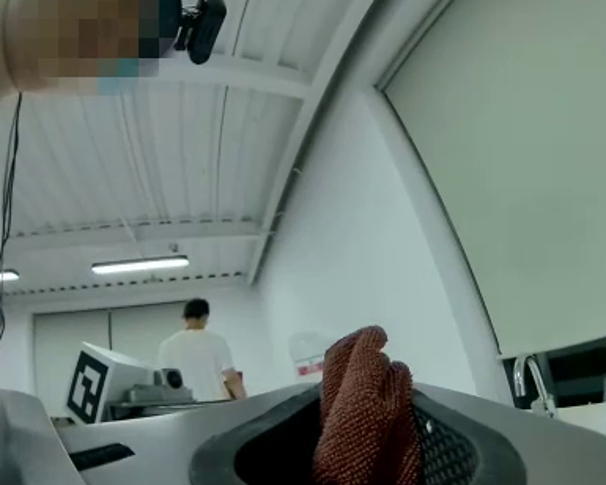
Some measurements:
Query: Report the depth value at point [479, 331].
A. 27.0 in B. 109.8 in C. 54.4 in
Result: A
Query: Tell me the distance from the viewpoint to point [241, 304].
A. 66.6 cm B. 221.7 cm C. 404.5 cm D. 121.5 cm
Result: C
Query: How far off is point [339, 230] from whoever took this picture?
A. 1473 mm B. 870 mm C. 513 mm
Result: A
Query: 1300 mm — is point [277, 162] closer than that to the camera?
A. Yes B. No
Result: B
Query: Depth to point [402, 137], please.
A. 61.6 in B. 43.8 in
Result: B
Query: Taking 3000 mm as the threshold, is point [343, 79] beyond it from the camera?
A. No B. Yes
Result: A
